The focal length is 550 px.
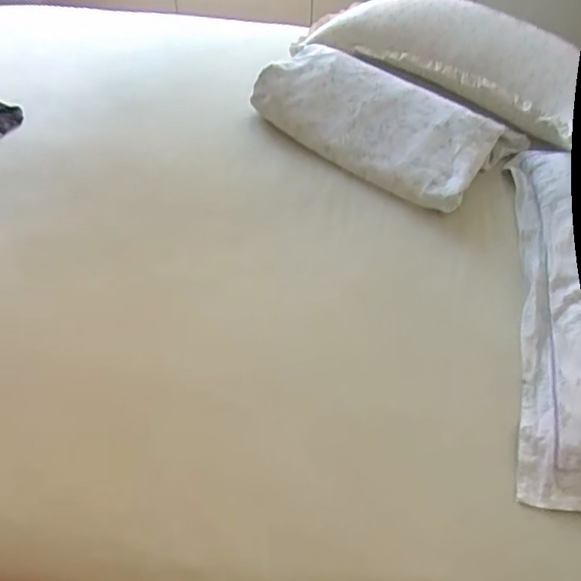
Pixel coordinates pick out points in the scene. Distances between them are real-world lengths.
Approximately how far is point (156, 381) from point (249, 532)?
31.3cm

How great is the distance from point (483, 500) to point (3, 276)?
37.01 inches

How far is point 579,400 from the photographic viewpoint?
760 mm

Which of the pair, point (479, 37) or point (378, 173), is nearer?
point (378, 173)

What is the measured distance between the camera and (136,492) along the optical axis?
0.724 meters

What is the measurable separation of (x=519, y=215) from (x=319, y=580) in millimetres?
759

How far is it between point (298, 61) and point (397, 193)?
43.0 cm

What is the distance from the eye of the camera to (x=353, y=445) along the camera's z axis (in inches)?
30.58

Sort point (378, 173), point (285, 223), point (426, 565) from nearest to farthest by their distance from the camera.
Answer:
1. point (426, 565)
2. point (378, 173)
3. point (285, 223)

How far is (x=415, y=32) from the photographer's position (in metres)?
1.232

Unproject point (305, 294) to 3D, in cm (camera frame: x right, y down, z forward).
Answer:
(2.7, 0.8, 101.9)

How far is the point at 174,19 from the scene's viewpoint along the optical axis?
1.607 meters

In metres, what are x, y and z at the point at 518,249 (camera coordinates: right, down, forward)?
(0.414, -0.074, 1.006)

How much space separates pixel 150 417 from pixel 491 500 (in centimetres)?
48.8

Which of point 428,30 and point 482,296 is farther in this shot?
point 428,30

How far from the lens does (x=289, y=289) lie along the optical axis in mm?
1036

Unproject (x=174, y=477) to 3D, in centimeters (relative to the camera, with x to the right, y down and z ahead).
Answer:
(-15.5, 25.0, 74.0)

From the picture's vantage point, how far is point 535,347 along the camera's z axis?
2.843 ft

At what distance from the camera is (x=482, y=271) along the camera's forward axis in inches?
38.32

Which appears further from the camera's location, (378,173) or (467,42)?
(467,42)

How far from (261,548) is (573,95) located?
99.5 centimetres

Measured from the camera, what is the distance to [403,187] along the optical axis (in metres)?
1.088

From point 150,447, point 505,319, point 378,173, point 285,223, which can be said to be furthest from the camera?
point 285,223
